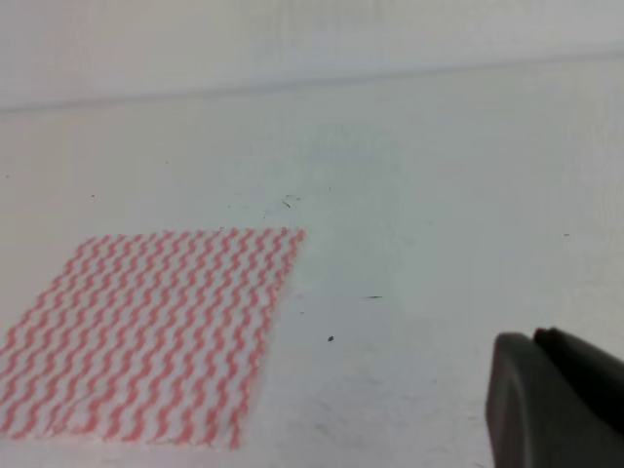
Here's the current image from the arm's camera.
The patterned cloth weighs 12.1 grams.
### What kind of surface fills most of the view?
It is a pale, flat surface with small dark marks and scuffs on it.

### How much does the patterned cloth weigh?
12.1 grams

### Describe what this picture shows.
A red and white cloth with a wavy pattern lies flat on a pale, marked surface, with part of a dark gripper at the lower right.

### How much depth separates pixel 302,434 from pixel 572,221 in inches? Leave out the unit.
4.8

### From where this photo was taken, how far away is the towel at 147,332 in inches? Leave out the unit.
15.3

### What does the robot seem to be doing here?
The task isn't clear, but it may be about to handle the cloth that is lying flat.

